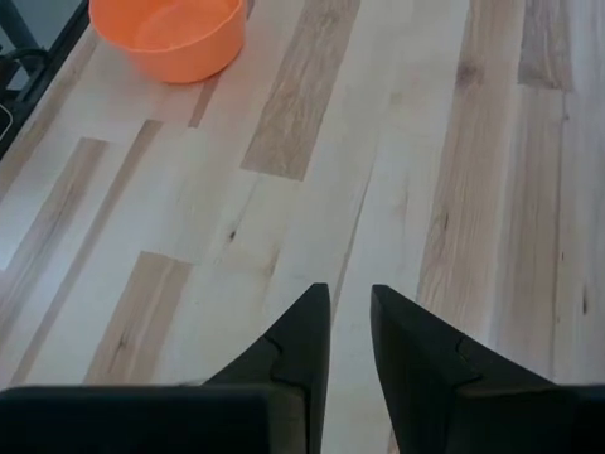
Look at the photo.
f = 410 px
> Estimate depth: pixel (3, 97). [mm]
309 millimetres
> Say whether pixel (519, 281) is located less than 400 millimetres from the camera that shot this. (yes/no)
yes
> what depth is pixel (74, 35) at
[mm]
361 millimetres
